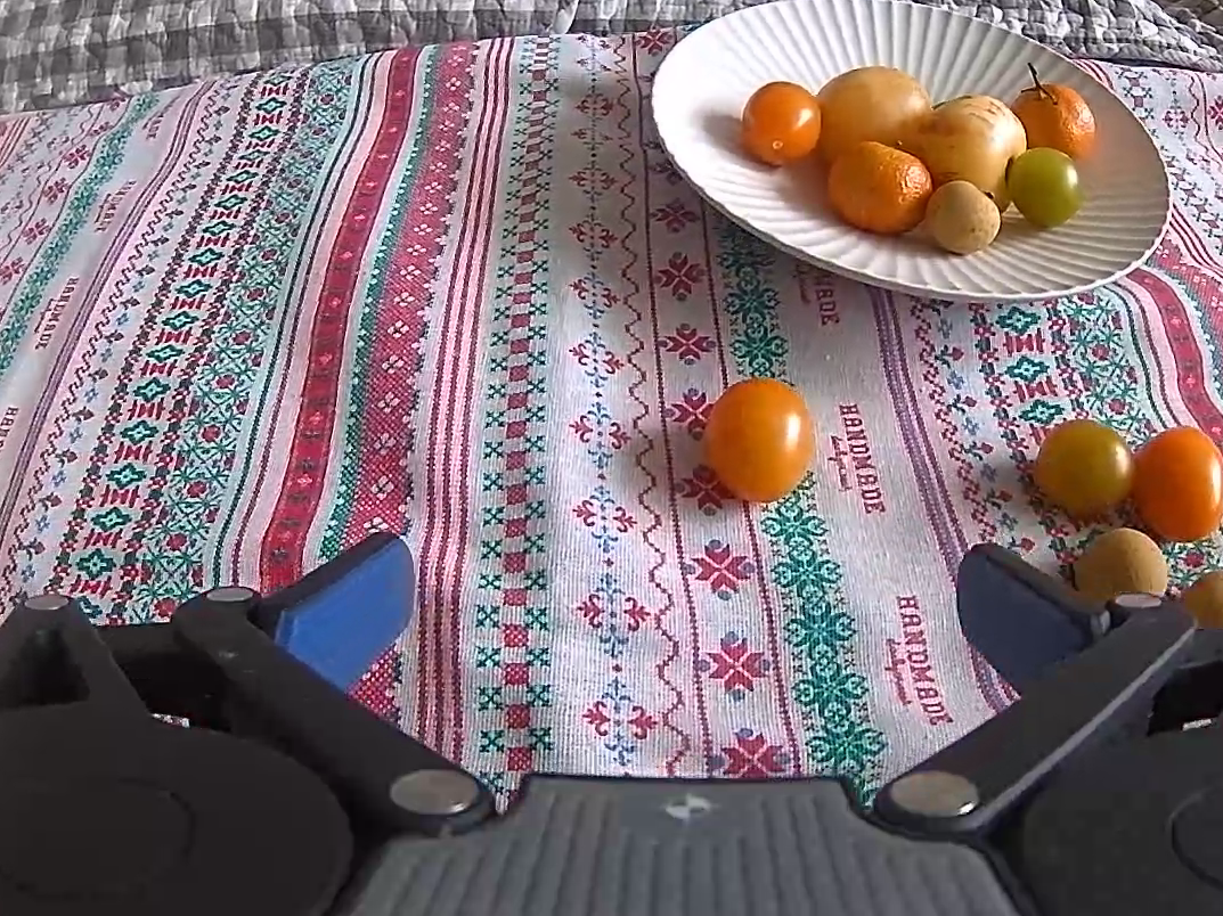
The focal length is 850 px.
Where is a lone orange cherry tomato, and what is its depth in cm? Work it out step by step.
Location: (760, 439)
Opposite edges: (759, 377), (759, 504)
Size in the image = 504 − 377 = 127 px
Actual size ≈ 3.6 cm
Depth = focal length × actual size / size in the image = 850 × 3.6 / 127 = 24.1 cm
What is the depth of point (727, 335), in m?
0.294
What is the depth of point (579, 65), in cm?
38.6
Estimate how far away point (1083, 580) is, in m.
0.217
